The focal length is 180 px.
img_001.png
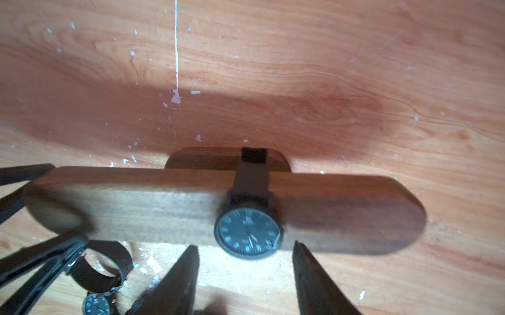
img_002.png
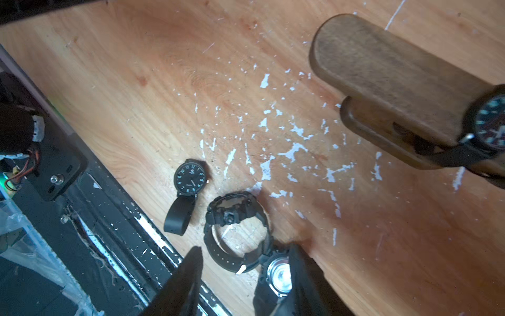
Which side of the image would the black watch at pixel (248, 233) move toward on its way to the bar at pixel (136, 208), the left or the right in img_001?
left
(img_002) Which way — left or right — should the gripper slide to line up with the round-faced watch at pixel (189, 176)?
left
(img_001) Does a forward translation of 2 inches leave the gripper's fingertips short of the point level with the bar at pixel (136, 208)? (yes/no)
No.
